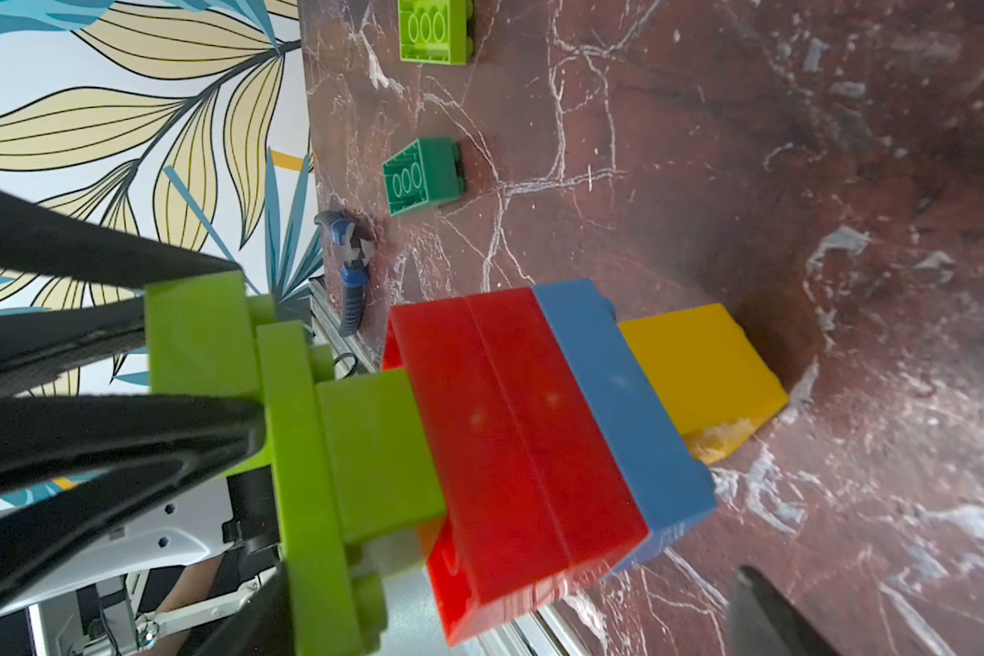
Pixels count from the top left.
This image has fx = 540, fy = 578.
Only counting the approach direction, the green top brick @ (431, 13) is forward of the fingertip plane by 242 mm.
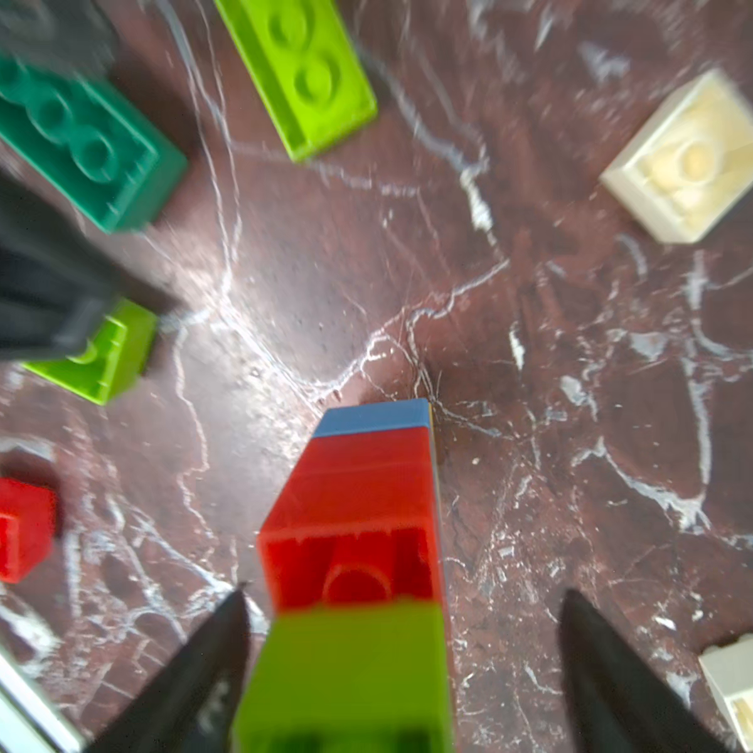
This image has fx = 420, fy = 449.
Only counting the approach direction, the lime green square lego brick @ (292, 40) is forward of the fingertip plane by 101 mm.
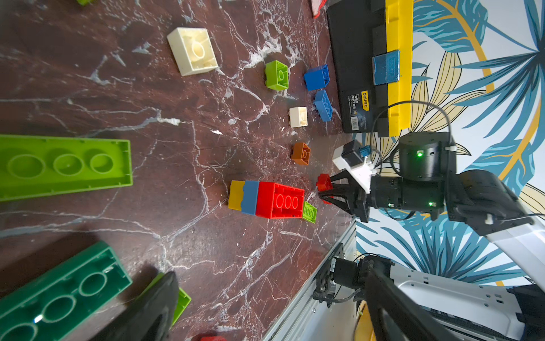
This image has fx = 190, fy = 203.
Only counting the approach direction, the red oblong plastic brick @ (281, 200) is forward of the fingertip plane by 97 mm.
